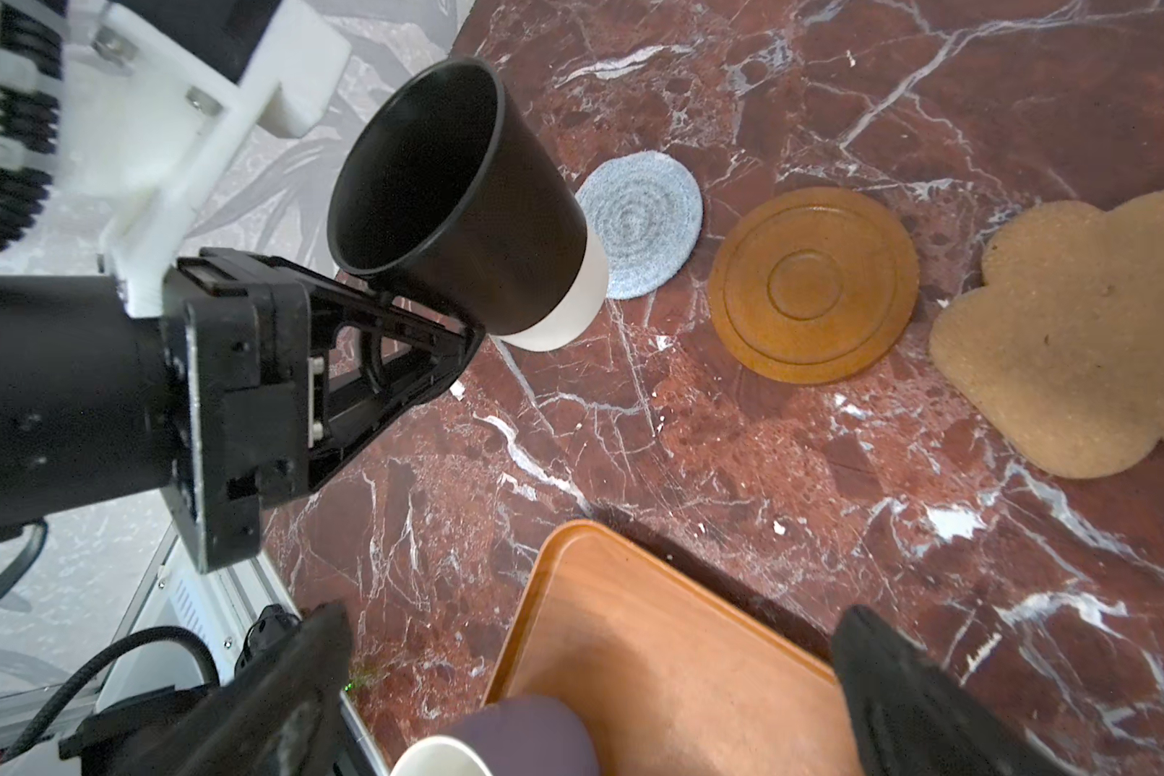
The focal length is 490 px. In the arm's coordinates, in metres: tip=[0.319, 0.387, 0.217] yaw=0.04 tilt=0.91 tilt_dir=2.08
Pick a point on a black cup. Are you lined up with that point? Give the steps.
Black cup: pixel (464, 211)
Spot straight below the gripper: (770, 555)
Gap right in the picture ~ -0.047 m
Gap up in the picture ~ 0.106 m
Picture right, in the arm's axes = (cos(yaw), sin(yaw)) = (cos(0.04), sin(0.04)) = (0.999, 0.040)
Picture up, in the arm's axes = (-sin(yaw), cos(yaw)) = (-0.040, 0.999)
Move = gap right * picture right + gap up * picture up = -0.047 * (0.999, 0.040) + 0.106 * (-0.040, 0.999) = (-0.051, 0.104) m
Goal = tip + move = (0.319, 0.387) + (-0.051, 0.104) = (0.268, 0.491) m
Distance to move = sqrt((-0.051)**2 + 0.104**2) = 0.116 m
Lined up (within 0.02 m)? 0.116 >= 0.02, so no
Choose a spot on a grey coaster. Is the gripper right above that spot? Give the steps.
Grey coaster: pixel (648, 225)
Spot straight below the gripper: (770, 555)
Gap right in the picture ~ -0.055 m
Gap up in the picture ~ 0.200 m
Picture right, in the arm's axes = (cos(yaw), sin(yaw)) = (cos(0.04), sin(0.04)) = (0.999, 0.040)
Picture up, in the arm's axes = (-sin(yaw), cos(yaw)) = (-0.040, 0.999)
Move = gap right * picture right + gap up * picture up = -0.055 * (0.999, 0.040) + 0.200 * (-0.040, 0.999) = (-0.063, 0.198) m
Goal = tip + move = (0.319, 0.387) + (-0.063, 0.198) = (0.256, 0.585) m
Distance to move = sqrt((-0.063)**2 + 0.198**2) = 0.208 m
Lined up (within 0.02 m)? 0.208 >= 0.02, so no
